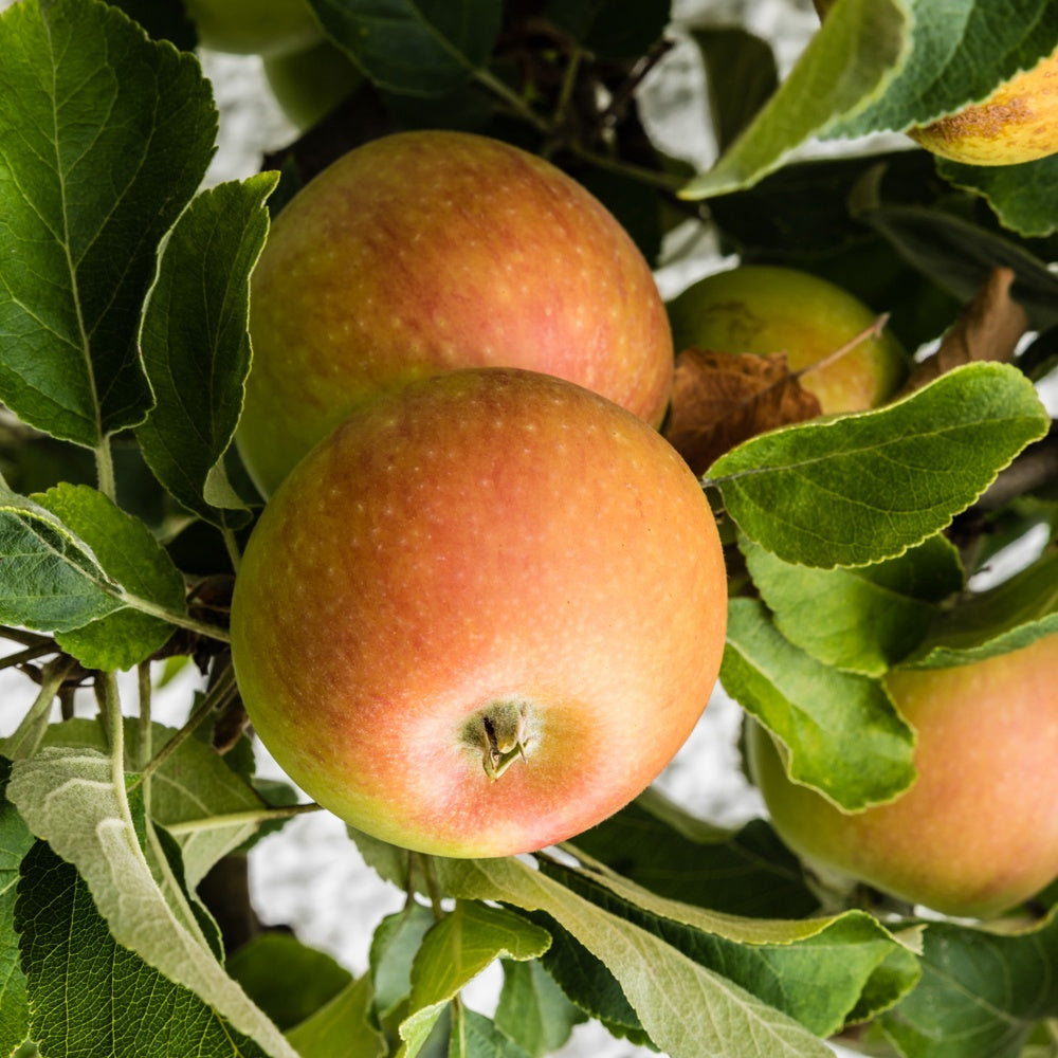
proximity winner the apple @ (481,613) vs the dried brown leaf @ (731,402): the apple
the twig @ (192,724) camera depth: 315 millimeters
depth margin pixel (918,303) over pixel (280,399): 116 millimeters
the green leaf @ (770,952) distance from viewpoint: 339 millimeters
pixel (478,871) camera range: 316 millimeters
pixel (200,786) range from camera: 335 millimeters
